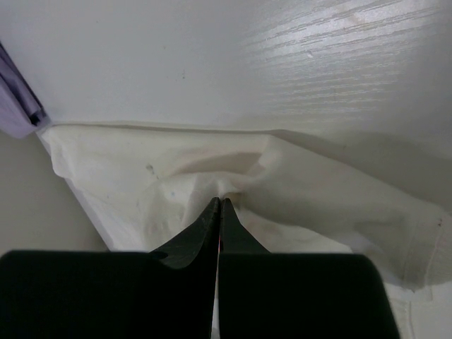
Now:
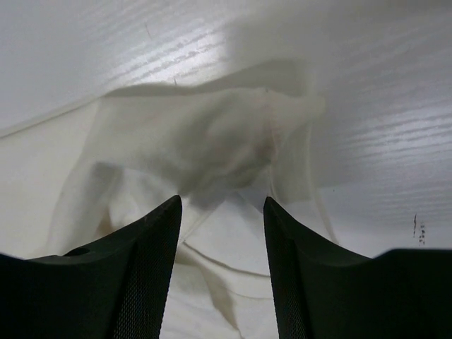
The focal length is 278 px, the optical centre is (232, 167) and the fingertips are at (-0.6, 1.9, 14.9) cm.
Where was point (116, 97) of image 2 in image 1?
[282, 137]
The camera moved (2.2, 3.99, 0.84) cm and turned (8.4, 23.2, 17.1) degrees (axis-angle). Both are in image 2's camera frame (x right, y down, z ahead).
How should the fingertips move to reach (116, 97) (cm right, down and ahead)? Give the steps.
Same point in image 1: (282, 137)
Lens distortion: small
Without the rotation = (282, 137) rotated by (-8.4, -23.2, -17.1) degrees = (164, 181)
Parallax in y = 181 - 97 = 84 px
Pixels from centre = 181 - 167 = 14 px
Depth = (focal length × move down - pixels from centre × move ahead) / parallax = (278 × 3.99 - 14 × 0.84) / 84 = (1109.22 - 11.76) / 84 = 1097.46 / 84 = 13.1 cm
Right of the camera = (x - centre x) × depth / focal length = (116 - 232) × 13.1 / 278 = -5.5 cm
Down from the camera = (y - centre y) × depth / focal length = (97 - 167) × 13.1 / 278 = -3.3 cm
Offset = (right, down, depth) - fingertips = (-5.5, -3.3, 13.1) - (-0.6, 1.9, 14.9) = (-4.9, -5.2, -1.8) cm
Would closing now pinch that exact spot? no
